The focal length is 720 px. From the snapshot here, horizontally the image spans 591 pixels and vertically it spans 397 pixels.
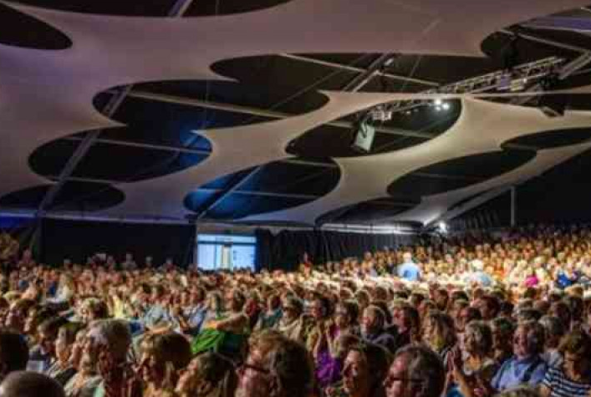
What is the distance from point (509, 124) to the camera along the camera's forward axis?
12697 millimetres

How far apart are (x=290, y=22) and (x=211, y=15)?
0.92 m

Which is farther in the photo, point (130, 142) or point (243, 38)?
point (130, 142)

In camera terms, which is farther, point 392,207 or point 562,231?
point 392,207

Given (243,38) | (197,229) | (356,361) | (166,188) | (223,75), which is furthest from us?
(197,229)

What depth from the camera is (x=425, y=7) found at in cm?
624

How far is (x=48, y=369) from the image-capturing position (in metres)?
4.46

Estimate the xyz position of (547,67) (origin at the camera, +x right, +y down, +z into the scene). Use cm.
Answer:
(334, -174, 947)

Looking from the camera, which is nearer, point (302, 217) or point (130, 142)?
point (130, 142)

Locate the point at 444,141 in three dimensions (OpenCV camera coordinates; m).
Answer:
(2.91, -1.11, 14.00)

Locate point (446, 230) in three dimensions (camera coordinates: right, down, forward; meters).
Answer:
(4.34, 0.91, 20.48)

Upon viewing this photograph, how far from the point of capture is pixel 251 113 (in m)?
11.4

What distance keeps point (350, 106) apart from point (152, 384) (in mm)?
8091

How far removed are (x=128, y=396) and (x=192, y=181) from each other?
13191mm

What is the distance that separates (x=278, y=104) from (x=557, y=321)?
7113mm

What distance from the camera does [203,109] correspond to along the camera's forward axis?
1132 centimetres

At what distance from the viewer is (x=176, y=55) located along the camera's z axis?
7728mm

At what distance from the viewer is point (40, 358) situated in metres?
4.75

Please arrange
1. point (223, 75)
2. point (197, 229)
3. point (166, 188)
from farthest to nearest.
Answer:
point (197, 229) → point (166, 188) → point (223, 75)

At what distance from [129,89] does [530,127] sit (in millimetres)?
7160

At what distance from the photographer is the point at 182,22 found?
21.8ft

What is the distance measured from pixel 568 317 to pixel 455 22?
2.89 m

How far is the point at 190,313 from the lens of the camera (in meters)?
7.99
